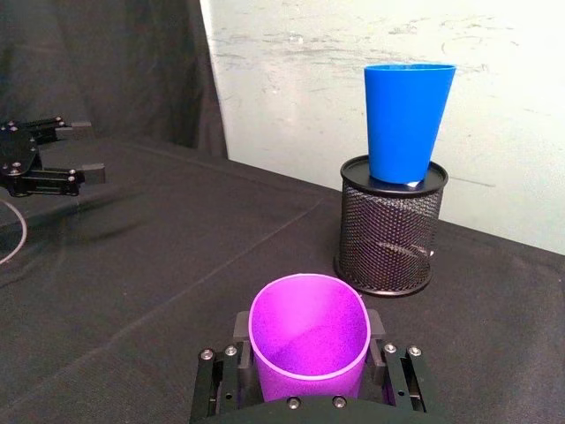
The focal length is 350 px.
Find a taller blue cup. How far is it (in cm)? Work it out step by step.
Location: (407, 94)
Endpoints: (367, 123), (439, 123)
Size in pixels = 439 − 367 = 72 px
True size ≈ 5.0 cm
Depth = focal length × true size / size in pixels = 350 × 5.0 / 72 = 24.3 cm
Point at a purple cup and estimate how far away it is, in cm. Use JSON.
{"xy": [309, 318], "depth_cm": 18.1}
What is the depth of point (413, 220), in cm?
26.1
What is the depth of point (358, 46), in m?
0.677
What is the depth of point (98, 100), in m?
0.795
